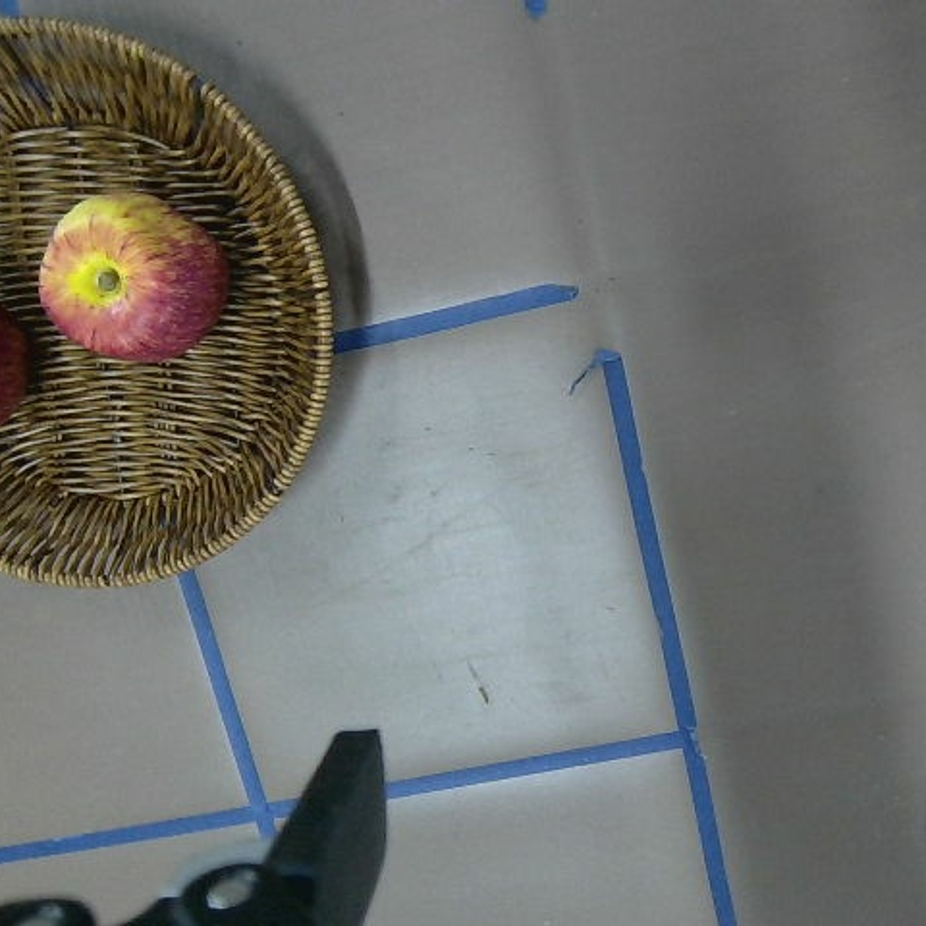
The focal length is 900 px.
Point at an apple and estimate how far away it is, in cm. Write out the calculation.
Pixel: (132, 274)
Edges: (96, 352), (169, 207)
Span in the image = sqrt((169 - 96)^2 + (352 - 207)^2) = 162 px
Physical span: about 6.7 cm
Distance = focal length * physical span / span in the image = 900 * 6.7 / 162 = 37.2 cm
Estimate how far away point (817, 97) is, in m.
0.40
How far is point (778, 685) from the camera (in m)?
0.46
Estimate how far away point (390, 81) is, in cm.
40.1
